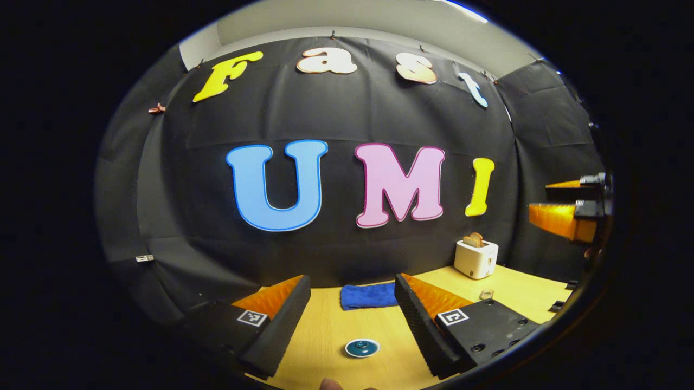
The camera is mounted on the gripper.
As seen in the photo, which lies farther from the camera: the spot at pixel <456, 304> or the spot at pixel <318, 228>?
the spot at pixel <318, 228>
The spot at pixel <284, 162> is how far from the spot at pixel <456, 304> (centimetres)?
56.1 cm
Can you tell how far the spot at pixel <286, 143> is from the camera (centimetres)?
51.4 cm
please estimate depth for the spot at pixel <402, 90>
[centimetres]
56.1 cm
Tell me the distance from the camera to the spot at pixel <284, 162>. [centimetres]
51.9 cm
